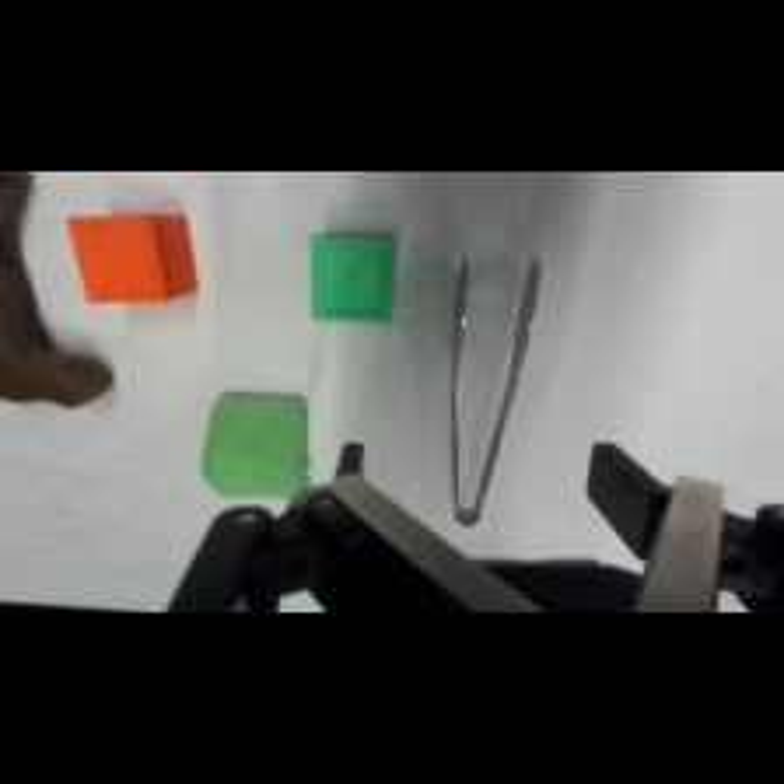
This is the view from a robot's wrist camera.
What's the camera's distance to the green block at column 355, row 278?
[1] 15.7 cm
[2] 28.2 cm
2
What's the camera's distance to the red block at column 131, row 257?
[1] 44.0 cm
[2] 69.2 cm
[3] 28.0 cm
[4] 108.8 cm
3
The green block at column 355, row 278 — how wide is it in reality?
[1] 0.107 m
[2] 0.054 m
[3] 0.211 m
2
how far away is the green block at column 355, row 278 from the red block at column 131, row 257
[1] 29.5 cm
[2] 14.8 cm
2
